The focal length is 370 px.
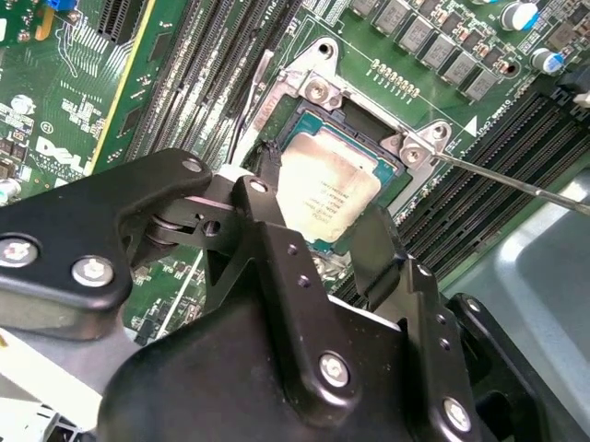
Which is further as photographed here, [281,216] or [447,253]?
[447,253]

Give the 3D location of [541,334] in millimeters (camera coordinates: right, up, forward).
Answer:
(96, -45, 140)

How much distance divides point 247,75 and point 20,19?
0.073 meters

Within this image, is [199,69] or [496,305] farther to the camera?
[496,305]

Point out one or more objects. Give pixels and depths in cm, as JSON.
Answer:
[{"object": "cpu", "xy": [326, 189], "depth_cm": 15.4}, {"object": "open socket", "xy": [313, 119], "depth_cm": 14.3}]

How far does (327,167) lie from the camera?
0.489 feet

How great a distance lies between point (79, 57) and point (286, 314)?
5.22 inches

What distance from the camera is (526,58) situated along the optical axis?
132mm

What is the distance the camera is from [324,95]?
137 millimetres

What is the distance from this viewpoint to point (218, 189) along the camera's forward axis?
0.377ft

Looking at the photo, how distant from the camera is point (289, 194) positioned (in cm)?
15.7

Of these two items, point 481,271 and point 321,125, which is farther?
point 481,271

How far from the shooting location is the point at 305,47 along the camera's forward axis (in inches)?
5.25

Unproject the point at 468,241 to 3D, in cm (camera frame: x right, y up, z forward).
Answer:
(8.3, -1.1, 17.3)

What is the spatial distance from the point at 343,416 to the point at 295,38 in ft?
0.399

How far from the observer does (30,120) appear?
0.152 m

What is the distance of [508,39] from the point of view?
0.129 meters

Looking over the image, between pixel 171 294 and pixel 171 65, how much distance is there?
0.122 metres
